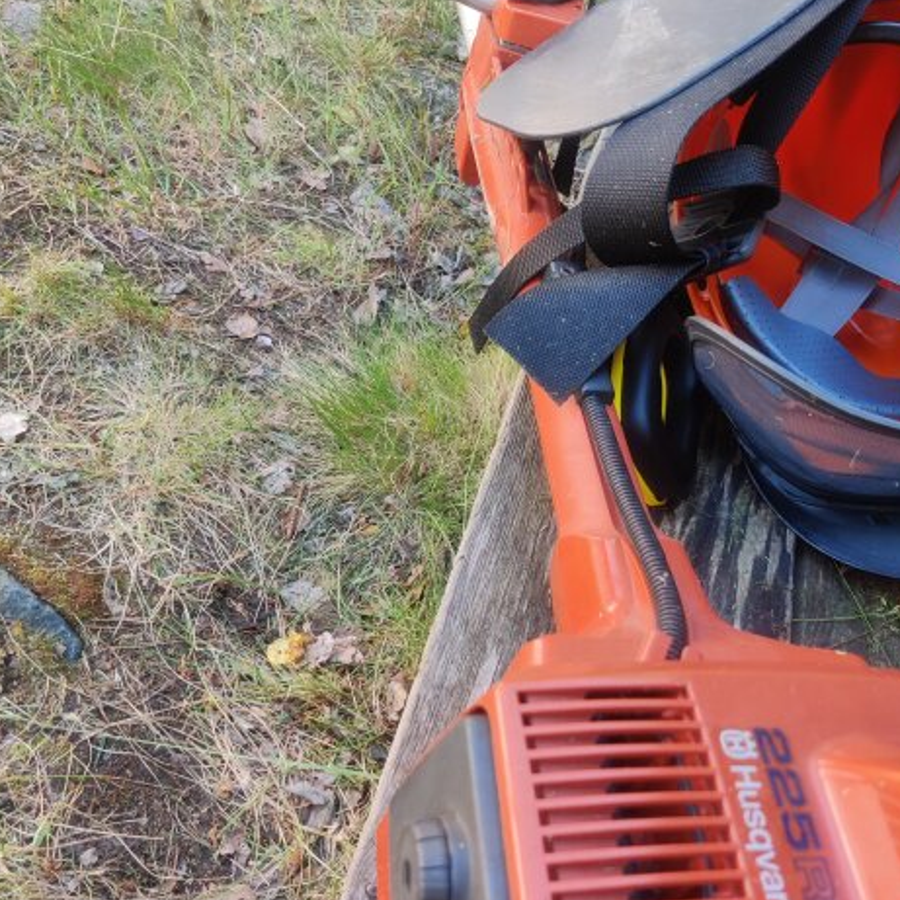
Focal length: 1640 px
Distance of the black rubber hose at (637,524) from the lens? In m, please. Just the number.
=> 0.839
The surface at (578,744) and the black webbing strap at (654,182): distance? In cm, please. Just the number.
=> 33.8
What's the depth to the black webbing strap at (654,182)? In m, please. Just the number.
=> 0.882
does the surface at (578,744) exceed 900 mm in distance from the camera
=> Nope.
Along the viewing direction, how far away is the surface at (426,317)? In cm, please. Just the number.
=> 125.9
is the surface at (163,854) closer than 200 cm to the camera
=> Yep.
